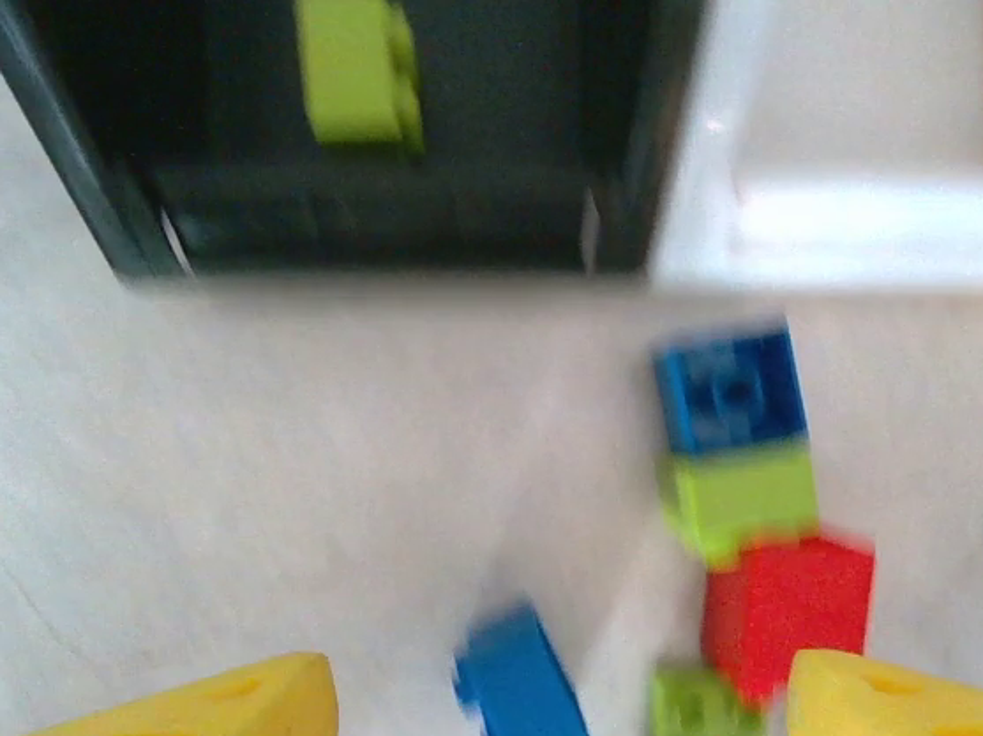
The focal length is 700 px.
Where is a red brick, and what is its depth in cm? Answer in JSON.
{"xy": [789, 609], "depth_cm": 16.9}
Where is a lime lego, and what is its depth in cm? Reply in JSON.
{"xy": [362, 71], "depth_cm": 15.3}
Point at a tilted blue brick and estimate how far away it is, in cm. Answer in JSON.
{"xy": [517, 692], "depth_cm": 16.2}
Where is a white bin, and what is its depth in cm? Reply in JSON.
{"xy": [883, 230], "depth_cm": 16.2}
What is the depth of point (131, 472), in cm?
18.2
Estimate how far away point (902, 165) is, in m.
0.201
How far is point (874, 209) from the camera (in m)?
0.157
